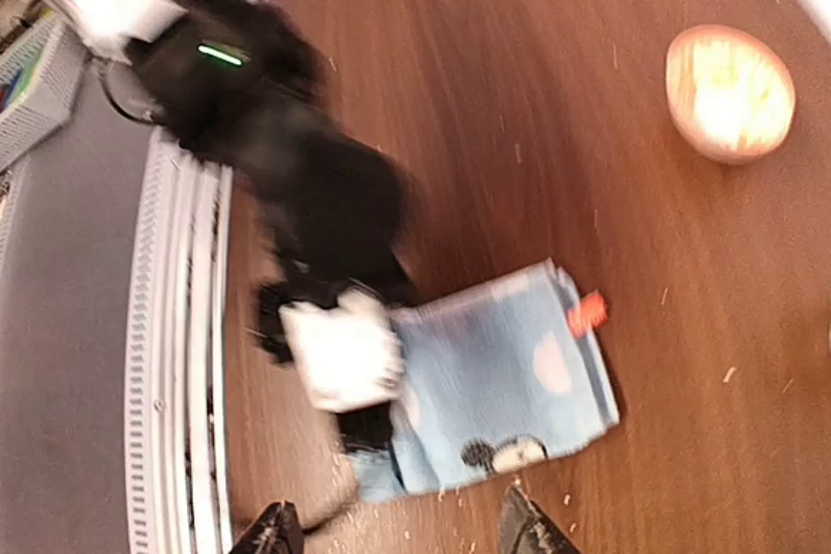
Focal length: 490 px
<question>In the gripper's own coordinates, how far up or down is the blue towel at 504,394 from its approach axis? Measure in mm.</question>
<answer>129 down</answer>
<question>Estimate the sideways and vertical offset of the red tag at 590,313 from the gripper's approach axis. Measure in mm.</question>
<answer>139 to the right / 74 down</answer>
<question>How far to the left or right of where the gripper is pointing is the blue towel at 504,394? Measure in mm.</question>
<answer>77 to the right</answer>
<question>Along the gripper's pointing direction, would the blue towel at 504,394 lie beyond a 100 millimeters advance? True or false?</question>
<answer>true</answer>
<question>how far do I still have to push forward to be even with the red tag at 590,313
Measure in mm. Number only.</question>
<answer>223</answer>
